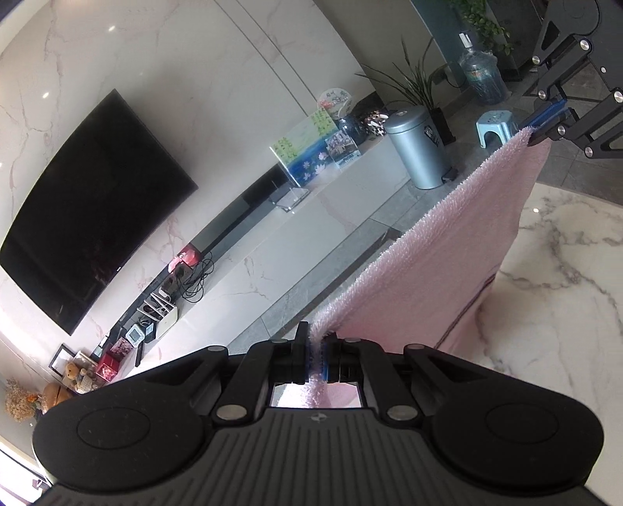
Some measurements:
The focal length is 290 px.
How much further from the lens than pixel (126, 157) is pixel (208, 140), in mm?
230
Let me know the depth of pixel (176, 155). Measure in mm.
1269
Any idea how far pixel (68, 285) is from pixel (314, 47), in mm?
1884
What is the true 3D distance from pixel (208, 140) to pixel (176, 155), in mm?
181
